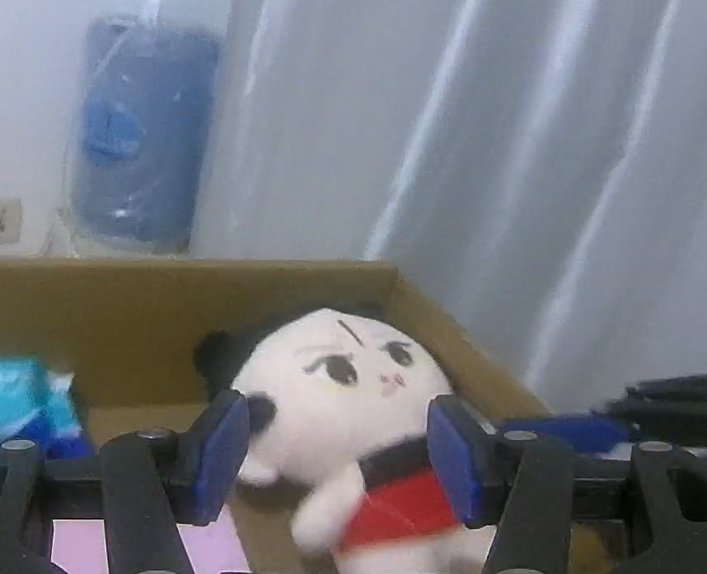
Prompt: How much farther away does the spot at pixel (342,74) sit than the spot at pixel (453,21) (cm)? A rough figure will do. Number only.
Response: 9

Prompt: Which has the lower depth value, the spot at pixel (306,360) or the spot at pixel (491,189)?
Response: spot at pixel (306,360)

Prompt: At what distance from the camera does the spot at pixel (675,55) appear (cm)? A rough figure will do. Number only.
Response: 42

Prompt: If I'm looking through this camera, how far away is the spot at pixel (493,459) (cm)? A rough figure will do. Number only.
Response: 10

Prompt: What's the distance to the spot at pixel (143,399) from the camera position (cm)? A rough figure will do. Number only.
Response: 39

